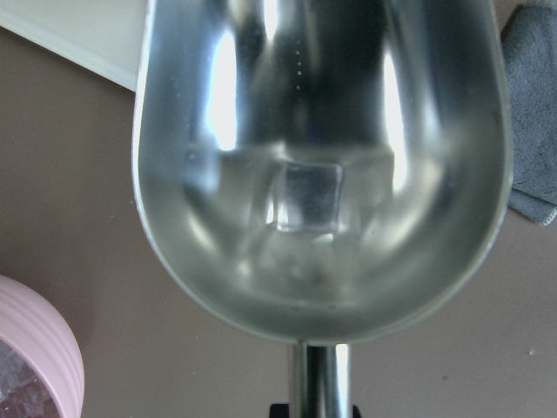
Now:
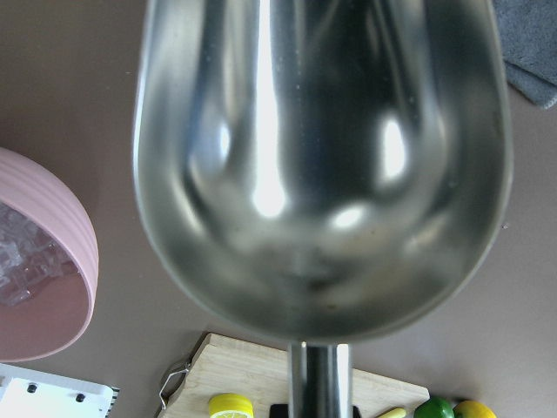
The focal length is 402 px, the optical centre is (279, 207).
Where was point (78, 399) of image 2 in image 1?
out of view
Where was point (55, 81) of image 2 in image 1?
[63, 211]
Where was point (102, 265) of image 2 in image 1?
[90, 404]
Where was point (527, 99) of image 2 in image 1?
[525, 217]
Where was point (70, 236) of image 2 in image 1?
[53, 368]
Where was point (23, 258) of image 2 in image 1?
[6, 394]
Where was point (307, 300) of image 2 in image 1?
moved
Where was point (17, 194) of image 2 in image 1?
[5, 322]
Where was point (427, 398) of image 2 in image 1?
out of view
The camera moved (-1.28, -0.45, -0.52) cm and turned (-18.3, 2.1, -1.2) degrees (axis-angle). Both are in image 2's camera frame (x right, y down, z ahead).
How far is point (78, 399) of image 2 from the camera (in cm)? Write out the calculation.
In image 1: out of view, so can't triangulate
Depth by eye ≈ 53.5 cm
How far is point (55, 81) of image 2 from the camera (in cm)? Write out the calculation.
In image 1: (63, 211)
Lens distortion: small
Without the rotation = (63, 211) rotated by (18.3, -2.1, 1.2) degrees = (33, 72)
Shift in x = 33 − 55 = -22 px
Pixels from centre = 33 − 279 = -246 px
Depth = (focal length × move right − pixels from centre × move ahead) / shift = (402 × (-1.28) − (-246) × (-0.52)) / (-22) = (-514.56 − 127.92) / (-22) = -642.48 / (-22) = 29.2 cm
